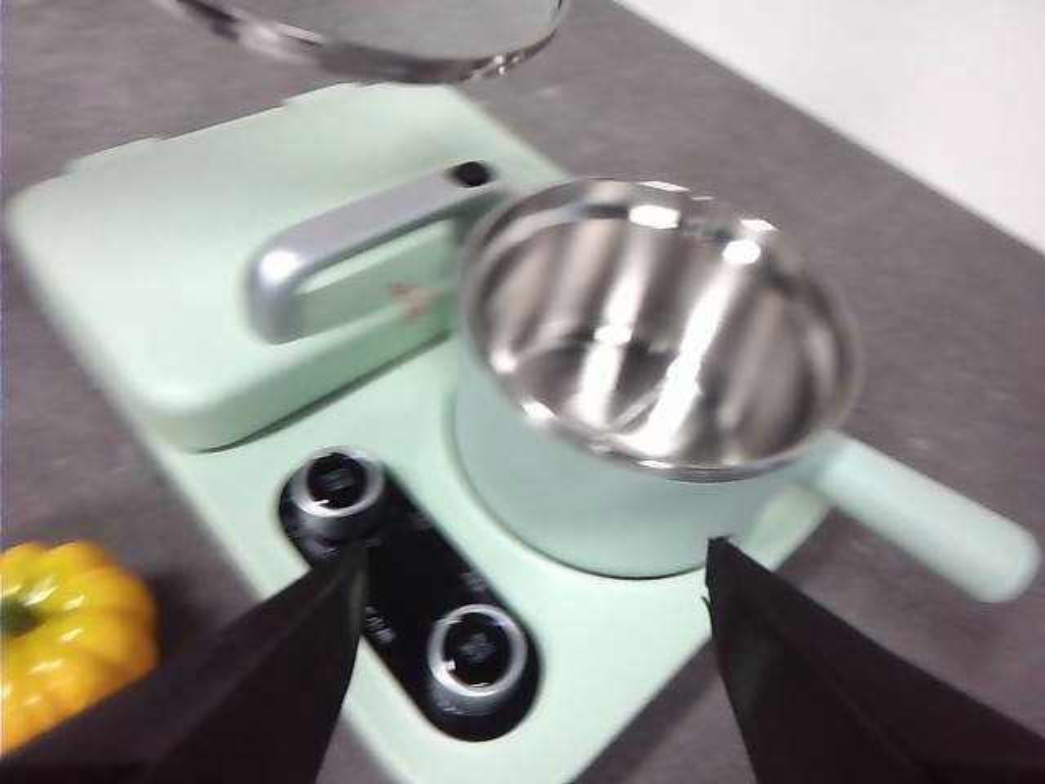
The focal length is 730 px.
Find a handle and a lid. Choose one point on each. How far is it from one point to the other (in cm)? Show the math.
Handle: at (964, 539), depth ~ 26.9 cm
Lid: at (361, 40), depth ~ 26.8 cm
Difference in the image plane ~ 28.4 cm
Depth difference = 26.9 - 26.8 = 0.1 cm
Straight-line distance = sqrt(difference in the image plane**2 + depth difference**2) = sqrt(28.4**2 + 0.1**2) = 28.4 cm
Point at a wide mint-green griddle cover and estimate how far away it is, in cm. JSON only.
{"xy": [136, 244], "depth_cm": 33.3}
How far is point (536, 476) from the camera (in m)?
0.27
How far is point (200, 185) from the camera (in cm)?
36.4
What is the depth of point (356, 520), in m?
0.29
